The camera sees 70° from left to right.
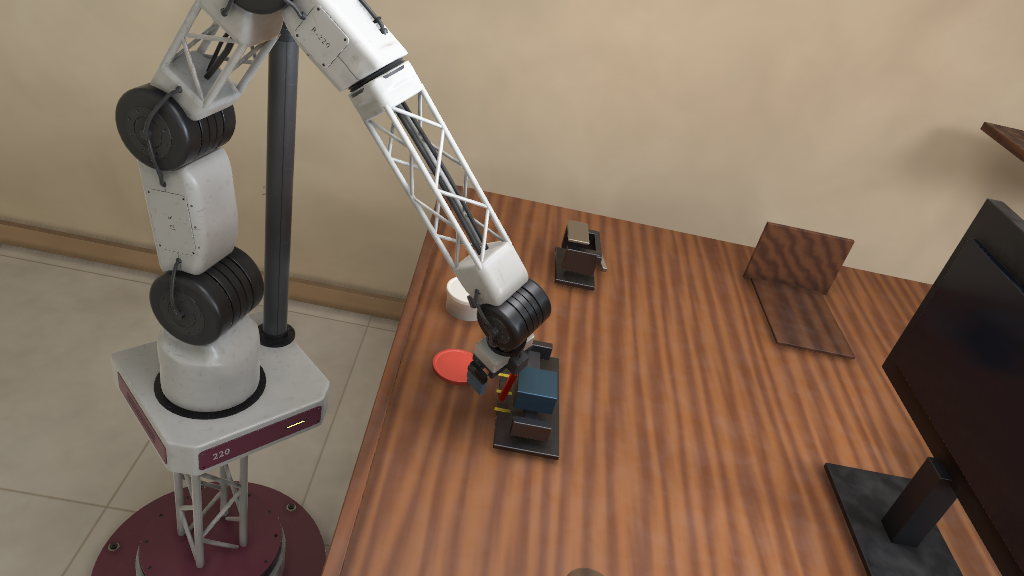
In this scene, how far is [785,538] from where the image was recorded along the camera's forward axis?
50.34 inches

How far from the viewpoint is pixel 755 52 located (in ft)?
7.639

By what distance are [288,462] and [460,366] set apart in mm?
1056

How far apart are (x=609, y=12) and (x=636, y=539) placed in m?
1.666

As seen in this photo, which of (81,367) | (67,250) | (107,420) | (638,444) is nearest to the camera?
(638,444)

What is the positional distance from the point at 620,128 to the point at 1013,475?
5.519ft

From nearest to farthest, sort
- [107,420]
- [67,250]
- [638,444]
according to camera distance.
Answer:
[638,444] → [107,420] → [67,250]

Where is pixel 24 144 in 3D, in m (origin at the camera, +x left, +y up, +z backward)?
(1.747, 0.514, -2.637)

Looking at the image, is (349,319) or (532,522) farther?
(349,319)

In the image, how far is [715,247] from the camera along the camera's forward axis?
2147 mm

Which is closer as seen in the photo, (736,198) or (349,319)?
(736,198)

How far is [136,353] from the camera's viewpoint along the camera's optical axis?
5.058 feet

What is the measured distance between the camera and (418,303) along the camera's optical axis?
162.5 centimetres

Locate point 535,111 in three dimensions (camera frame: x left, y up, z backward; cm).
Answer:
(-7.9, 59.3, -247.2)

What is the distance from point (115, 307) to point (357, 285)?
2.840 feet

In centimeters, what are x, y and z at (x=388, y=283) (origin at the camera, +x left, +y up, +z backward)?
(48.4, 1.8, -288.4)

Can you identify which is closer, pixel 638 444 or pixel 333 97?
pixel 638 444

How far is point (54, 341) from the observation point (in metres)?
2.475

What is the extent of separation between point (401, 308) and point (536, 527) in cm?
181.1

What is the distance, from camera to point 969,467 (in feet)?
3.755

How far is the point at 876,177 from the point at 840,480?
150.2 cm

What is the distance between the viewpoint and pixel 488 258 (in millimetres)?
1126

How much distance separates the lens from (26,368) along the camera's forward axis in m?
2.355
